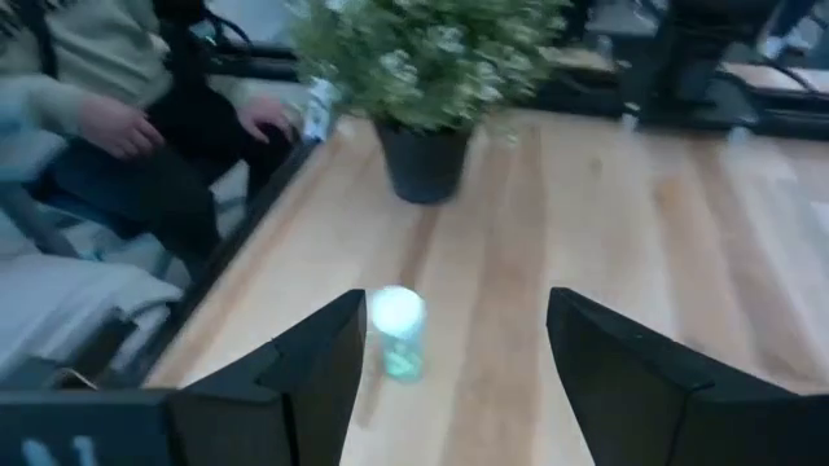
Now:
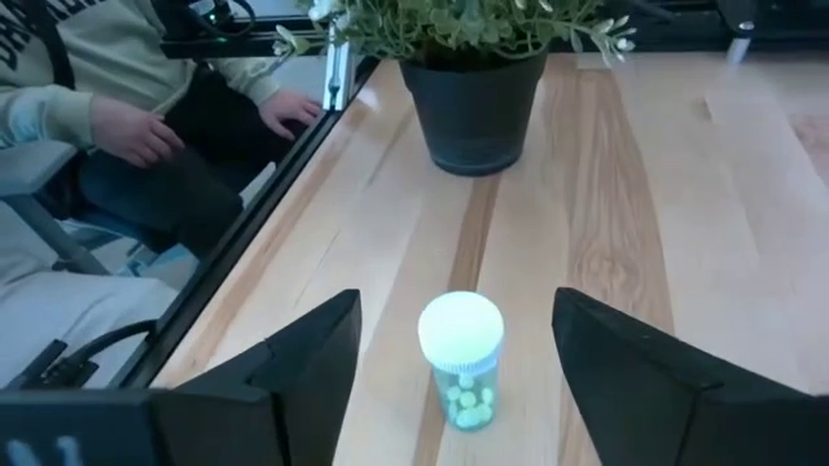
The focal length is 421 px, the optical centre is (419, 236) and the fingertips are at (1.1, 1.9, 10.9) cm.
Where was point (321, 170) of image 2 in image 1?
[306, 190]
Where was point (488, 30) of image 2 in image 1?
[428, 123]
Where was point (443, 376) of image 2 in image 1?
[386, 343]
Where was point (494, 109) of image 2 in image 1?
[437, 161]
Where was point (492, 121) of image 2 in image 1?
[436, 168]
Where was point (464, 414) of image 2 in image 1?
[397, 369]
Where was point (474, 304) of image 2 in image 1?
[403, 295]
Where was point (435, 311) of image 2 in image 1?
[379, 298]
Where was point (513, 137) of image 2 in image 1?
[452, 179]
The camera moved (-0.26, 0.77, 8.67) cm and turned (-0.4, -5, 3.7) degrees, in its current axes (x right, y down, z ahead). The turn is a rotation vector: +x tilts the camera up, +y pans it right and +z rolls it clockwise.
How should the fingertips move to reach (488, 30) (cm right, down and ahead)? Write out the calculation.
Match in image 1: (428, 123)
Lens distortion: small
Without the rotation = (428, 123) rotated by (0.4, 5, -3.7) degrees = (457, 118)
Disparity in y = 118 - 30 = 88 px
Pixels from centre = 118 - 236 = -118 px
Depth = (focal length * move down - pixels from centre * move ahead) / disparity = (421 * 0.77 - (-118) * 8.67) / 88 = (324.17 - (-1023.06)) / 88 = 1347.23 / 88 = 15.3 cm
Right of the camera = (x - centre x) * depth / focal length = (488 - 419) * 15.3 / 421 = 2.5 cm
Down from the camera = (y - centre y) * depth / focal length = (30 - 236) * 15.3 / 421 = -7.5 cm
From the fingertips = (right, down, depth) - fingertips = (2.5, -7.5, 15.3) - (1.1, 1.9, 10.9) = (1.4, -9.4, 4.4) cm
Is that point where the fingertips would close? no
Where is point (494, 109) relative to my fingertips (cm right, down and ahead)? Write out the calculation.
Match in image 1: (437, 161)
Lens distortion: small
Without the rotation = (437, 161) rotated by (0.4, 5, -3.7) degrees = (469, 155)
Disparity in y = 155 - 109 = 46 px
Pixels from centre = 155 - 236 = -81 px
Depth = (focal length * move down - pixels from centre * move ahead) / disparity = (421 * 0.77 - (-81) * 8.67) / 46 = (324.17 - (-702.27)) / 46 = 1026.44 / 46 = 22.3 cm
Right of the camera = (x - centre x) * depth / focal length = (494 - 419) * 22.3 / 421 = 4.0 cm
Down from the camera = (y - centre y) * depth / focal length = (109 - 236) * 22.3 / 421 = -6.7 cm
From the fingertips = (right, down, depth) - fingertips = (4.0, -6.7, 22.3) - (1.1, 1.9, 10.9) = (2.9, -8.6, 11.4) cm
Is that point where the fingertips would close? no
